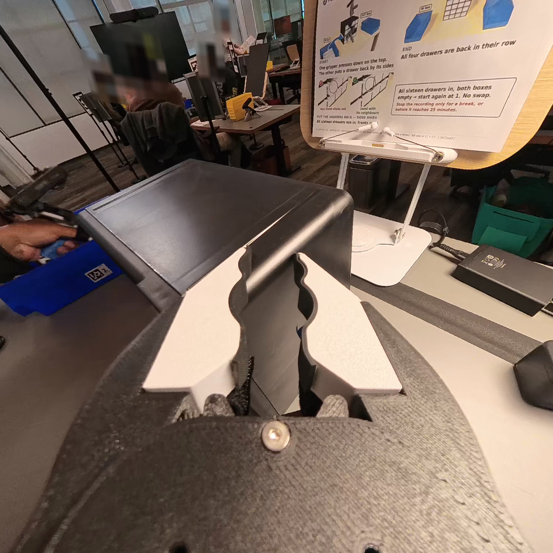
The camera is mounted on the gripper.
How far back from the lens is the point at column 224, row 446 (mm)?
Around 49 mm.
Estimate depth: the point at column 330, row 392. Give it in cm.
Around 7 cm.
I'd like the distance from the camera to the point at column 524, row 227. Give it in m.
Around 1.26 m.
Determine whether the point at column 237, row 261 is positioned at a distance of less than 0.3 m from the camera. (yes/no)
Yes.
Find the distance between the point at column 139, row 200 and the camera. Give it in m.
Around 0.26 m.
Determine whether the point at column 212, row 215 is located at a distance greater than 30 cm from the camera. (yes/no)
No.
